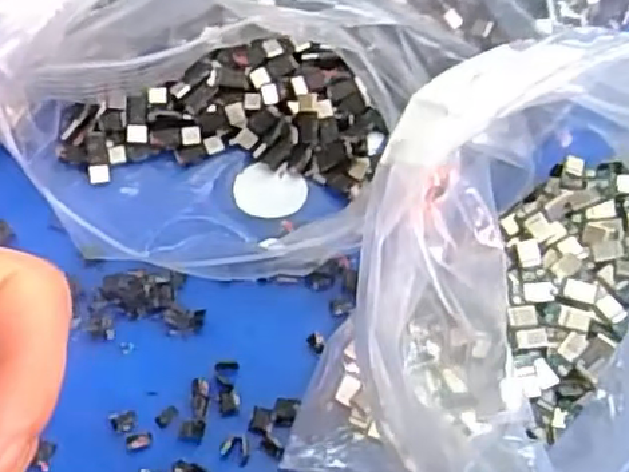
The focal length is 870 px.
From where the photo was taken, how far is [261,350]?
0.32 m

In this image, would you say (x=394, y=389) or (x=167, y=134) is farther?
(x=167, y=134)

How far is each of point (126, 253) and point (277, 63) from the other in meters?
0.10

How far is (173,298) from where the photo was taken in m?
0.33

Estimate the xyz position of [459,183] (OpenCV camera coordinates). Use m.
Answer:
(0.047, -0.017, 0.290)

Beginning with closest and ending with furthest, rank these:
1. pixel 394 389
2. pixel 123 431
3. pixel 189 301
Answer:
1. pixel 394 389
2. pixel 123 431
3. pixel 189 301

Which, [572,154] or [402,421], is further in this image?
[572,154]

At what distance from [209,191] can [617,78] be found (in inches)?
6.35

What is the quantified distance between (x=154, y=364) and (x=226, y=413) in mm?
35

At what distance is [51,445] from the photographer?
0.982ft

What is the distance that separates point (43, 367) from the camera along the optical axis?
16.6cm

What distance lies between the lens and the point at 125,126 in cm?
36.7

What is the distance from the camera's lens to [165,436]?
30.1 cm

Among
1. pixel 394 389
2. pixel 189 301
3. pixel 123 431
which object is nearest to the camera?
pixel 394 389

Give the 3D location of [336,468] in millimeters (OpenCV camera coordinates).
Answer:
(7, 80, 293)

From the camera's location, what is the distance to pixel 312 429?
0.30m

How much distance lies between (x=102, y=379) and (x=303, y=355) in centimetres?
7.4

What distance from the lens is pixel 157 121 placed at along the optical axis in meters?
0.36

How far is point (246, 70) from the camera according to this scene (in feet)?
1.22

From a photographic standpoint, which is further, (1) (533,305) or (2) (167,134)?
(2) (167,134)

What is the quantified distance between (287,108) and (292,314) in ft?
0.29

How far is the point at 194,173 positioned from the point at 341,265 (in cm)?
7.6

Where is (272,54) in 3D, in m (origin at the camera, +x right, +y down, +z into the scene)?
(-0.018, -0.076, 0.376)
